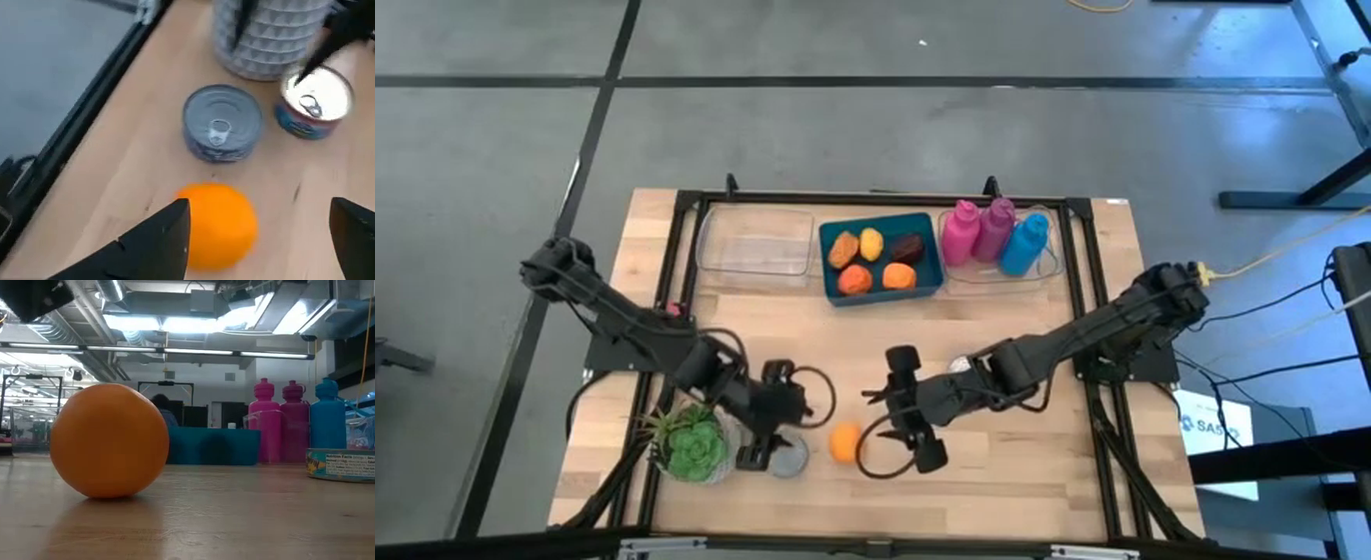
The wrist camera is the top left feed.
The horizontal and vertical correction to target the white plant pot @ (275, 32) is 1 inch right and 2 inches up.
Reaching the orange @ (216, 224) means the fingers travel 1 inch left, 3 inches down and 5 inches forward.
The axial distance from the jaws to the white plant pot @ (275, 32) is 11 inches.
